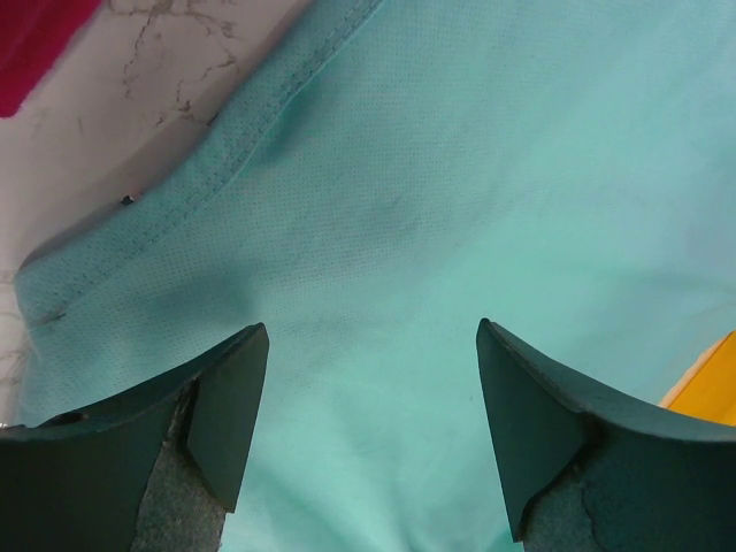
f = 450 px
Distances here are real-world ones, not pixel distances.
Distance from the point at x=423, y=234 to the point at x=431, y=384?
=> roughly 98 mm
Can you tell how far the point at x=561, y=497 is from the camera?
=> roughly 81 mm
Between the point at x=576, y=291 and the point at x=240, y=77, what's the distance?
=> roughly 245 mm
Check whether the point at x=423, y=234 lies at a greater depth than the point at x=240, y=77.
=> yep
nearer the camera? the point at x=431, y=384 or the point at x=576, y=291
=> the point at x=431, y=384
